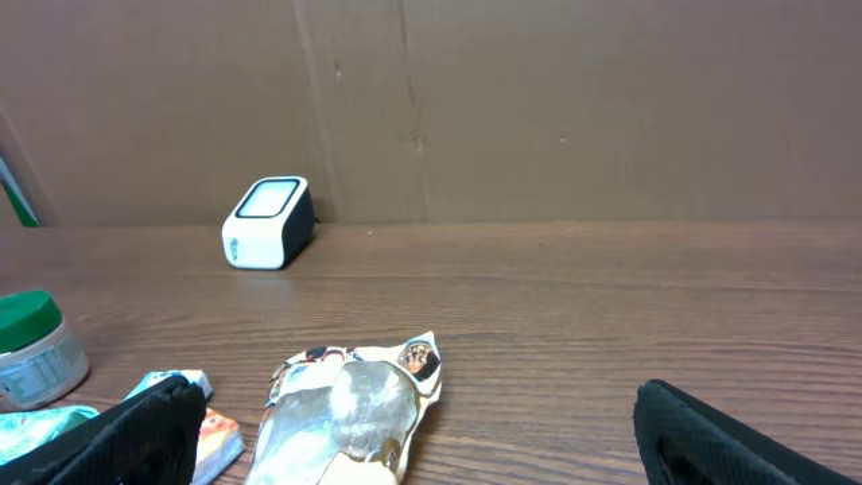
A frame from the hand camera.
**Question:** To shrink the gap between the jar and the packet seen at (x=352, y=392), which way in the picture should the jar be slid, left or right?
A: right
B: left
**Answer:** A

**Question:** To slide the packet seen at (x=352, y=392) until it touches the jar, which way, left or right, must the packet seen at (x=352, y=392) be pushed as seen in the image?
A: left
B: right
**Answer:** A

